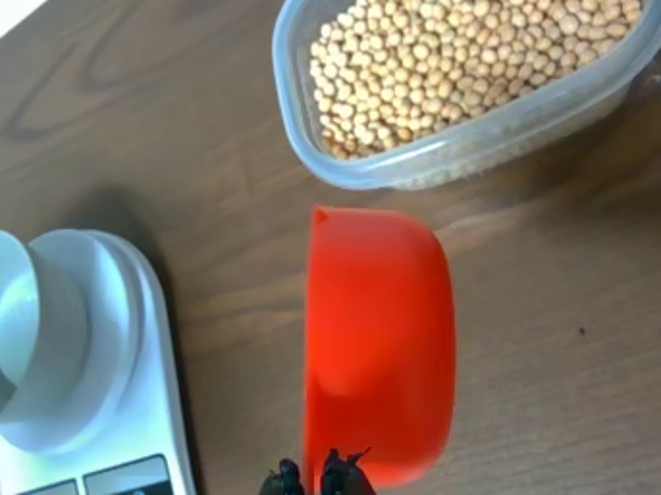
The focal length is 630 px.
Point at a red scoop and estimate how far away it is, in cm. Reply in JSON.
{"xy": [380, 339], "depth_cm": 11.2}
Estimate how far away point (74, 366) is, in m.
0.359
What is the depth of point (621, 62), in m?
0.217
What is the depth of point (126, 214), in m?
0.432
